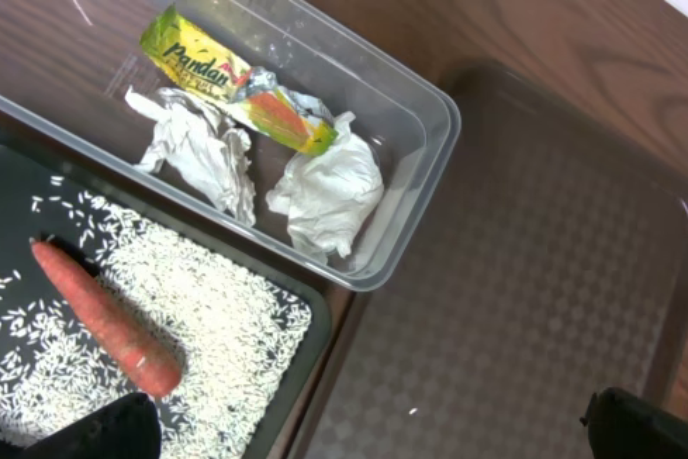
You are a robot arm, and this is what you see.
How long is the carrot at (139, 354) at its longest point?
[a] 8 cm [b] 5 cm [c] 13 cm
c
the depth at the white paper at (200, 141)?
[a] 134 cm [b] 30 cm [c] 284 cm [d] 63 cm
b
Looking at this photo, what's the depth of the carrot at (139, 354)?
[a] 29 cm [b] 14 cm
a
